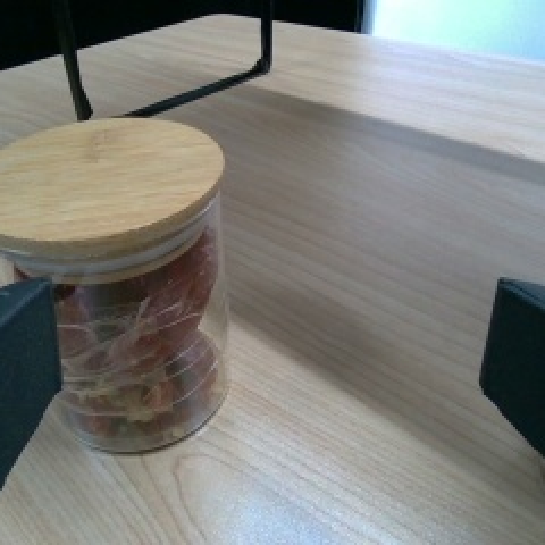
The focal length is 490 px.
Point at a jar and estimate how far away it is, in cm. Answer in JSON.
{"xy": [91, 203], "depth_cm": 11.5}
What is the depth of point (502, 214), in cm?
25.5
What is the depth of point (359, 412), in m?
0.166
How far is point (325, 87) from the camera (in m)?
0.420
